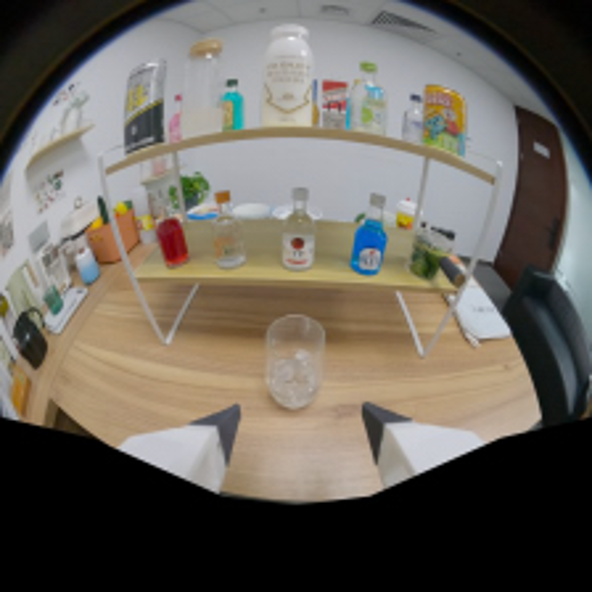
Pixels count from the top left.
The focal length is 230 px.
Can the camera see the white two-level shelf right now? yes
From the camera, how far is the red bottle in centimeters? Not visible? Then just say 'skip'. 26.6
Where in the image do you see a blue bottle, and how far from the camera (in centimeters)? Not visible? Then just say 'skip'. (371,241), 25.1cm
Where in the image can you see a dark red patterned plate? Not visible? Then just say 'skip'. skip
